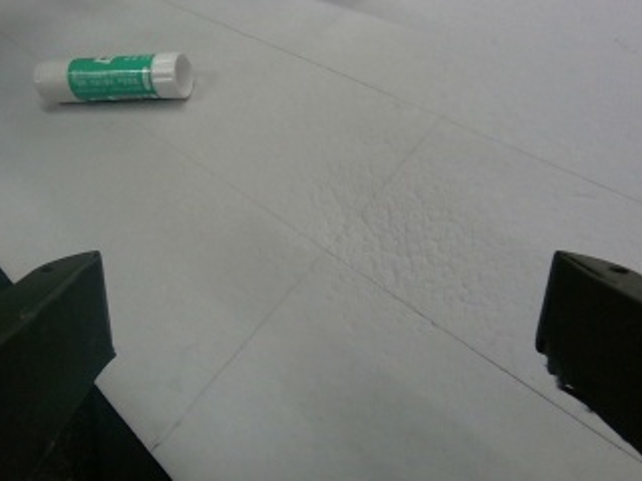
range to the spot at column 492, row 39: 25 cm
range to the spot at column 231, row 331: 18 cm
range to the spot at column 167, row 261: 20 cm
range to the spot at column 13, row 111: 27 cm
